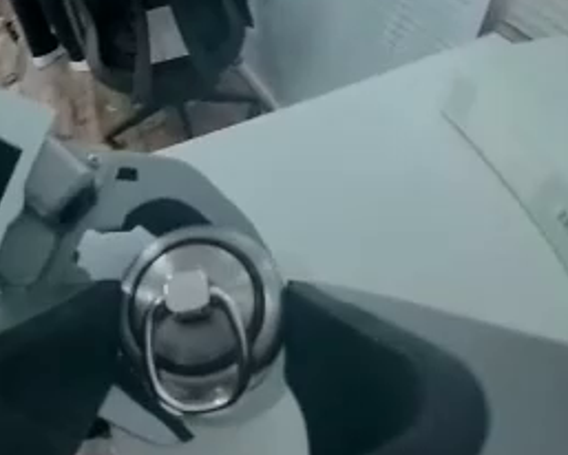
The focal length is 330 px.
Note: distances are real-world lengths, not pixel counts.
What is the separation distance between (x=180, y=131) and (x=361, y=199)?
3.680 feet

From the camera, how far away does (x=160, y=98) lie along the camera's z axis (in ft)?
2.828

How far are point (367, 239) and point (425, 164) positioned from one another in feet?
0.321

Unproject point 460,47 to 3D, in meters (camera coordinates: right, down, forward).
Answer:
(0.253, -0.224, 0.398)

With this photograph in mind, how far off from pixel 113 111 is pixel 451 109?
1374 mm

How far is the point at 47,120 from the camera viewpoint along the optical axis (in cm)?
9.3

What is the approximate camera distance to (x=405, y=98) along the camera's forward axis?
0.343m

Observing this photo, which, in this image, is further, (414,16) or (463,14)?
(414,16)

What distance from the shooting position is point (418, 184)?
0.296 metres

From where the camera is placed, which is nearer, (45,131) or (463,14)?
(45,131)

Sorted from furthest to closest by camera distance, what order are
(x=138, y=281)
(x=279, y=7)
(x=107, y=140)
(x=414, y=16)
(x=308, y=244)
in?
(x=107, y=140) > (x=279, y=7) > (x=414, y=16) > (x=308, y=244) > (x=138, y=281)

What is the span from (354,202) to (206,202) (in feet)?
0.494

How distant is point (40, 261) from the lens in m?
0.114

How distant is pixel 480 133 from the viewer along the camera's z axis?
301 mm

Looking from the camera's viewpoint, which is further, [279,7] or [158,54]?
[279,7]

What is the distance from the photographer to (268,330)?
0.105 meters

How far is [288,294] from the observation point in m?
0.105

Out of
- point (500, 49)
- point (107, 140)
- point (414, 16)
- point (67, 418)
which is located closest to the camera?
point (67, 418)

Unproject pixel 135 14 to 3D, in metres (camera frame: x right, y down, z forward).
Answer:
(-0.347, -0.504, 0.631)

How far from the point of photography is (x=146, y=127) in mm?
1242

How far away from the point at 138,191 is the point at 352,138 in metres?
0.225

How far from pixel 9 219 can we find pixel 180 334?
0.066 m

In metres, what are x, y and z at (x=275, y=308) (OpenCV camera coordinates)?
(-0.002, 0.025, 0.106)
